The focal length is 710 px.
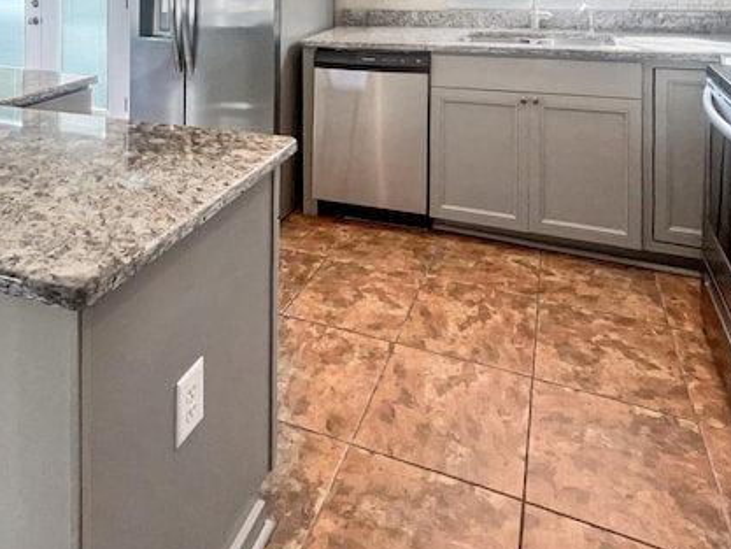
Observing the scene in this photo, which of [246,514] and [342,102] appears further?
[342,102]

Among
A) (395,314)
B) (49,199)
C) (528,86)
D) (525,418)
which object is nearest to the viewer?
(49,199)

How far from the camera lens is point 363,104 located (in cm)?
368

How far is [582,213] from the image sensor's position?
331cm

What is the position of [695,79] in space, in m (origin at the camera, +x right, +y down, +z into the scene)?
(1.34, -0.79, 3.00)

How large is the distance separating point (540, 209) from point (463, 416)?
1.61 m

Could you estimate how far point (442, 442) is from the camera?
1932mm

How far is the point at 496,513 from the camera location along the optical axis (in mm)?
1647

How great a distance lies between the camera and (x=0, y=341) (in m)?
0.85

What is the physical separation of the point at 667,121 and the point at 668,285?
683 mm

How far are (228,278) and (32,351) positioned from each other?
1.47 feet

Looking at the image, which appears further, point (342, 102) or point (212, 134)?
point (342, 102)

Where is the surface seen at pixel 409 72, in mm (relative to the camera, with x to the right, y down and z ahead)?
(211, -978, 3553)

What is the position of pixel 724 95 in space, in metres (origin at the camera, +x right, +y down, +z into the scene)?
(1.08, -0.53, 2.21)

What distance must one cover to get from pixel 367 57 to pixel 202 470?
2.83 meters

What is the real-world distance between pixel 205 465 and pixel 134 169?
52cm

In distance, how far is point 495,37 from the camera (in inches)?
153

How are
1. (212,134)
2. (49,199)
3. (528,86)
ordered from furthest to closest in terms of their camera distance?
(528,86) > (212,134) > (49,199)

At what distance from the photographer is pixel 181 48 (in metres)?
3.51

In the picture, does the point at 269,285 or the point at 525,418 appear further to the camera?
the point at 525,418

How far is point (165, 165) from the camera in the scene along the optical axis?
47.0 inches

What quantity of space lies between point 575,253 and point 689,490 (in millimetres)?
1829

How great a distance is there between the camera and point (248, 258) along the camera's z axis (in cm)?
133
